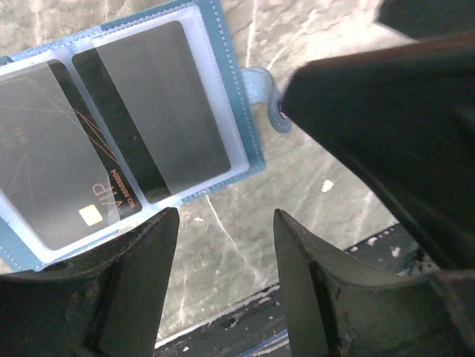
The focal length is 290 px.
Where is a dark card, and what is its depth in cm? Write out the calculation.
Pixel: (142, 81)
Edge pixels: (125, 38), (179, 191)
Size in pixels = sqrt((179 - 125)**2 + (191 - 38)**2) = 162 px
True size ~ 8.5 cm
Distance from the camera = focal length * true size / size in pixels = 290 * 8.5 / 162 = 15.2 cm
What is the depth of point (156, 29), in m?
0.144
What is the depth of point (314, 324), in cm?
7.9
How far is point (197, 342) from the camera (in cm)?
24.2
